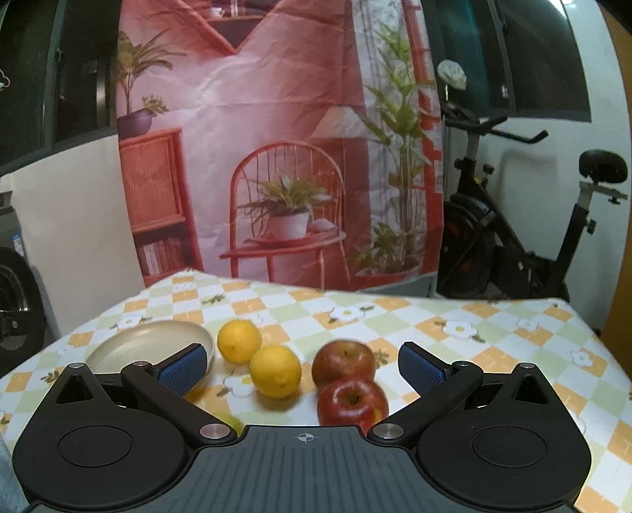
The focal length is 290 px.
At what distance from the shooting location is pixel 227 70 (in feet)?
2.482

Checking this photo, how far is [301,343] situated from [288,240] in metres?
0.660

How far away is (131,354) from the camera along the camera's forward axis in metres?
0.369

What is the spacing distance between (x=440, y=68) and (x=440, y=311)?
162.8 cm

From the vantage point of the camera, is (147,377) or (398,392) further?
(398,392)

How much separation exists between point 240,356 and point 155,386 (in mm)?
271

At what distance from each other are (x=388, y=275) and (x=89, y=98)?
164.9 cm

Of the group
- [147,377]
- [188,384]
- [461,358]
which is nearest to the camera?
[147,377]

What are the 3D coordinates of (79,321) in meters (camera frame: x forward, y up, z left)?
(1.096, -0.217, 1.057)

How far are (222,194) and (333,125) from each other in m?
0.456

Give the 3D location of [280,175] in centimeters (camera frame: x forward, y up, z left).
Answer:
(93.9, 33.1, 7.4)

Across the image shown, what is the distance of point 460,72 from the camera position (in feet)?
4.008

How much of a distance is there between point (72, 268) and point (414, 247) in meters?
1.525

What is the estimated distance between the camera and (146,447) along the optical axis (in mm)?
46

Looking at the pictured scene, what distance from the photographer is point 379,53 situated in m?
0.885

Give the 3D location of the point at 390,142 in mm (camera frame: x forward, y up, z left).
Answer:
(1031, 520, -344)

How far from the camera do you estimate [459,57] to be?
4.239ft

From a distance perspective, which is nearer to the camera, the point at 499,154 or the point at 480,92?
the point at 499,154

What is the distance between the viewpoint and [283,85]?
0.833m

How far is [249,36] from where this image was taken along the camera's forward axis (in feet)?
2.396

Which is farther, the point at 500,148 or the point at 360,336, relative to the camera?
the point at 500,148

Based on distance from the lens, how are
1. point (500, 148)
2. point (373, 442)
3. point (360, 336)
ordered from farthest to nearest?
point (500, 148)
point (360, 336)
point (373, 442)

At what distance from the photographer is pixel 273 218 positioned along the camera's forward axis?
0.979 metres
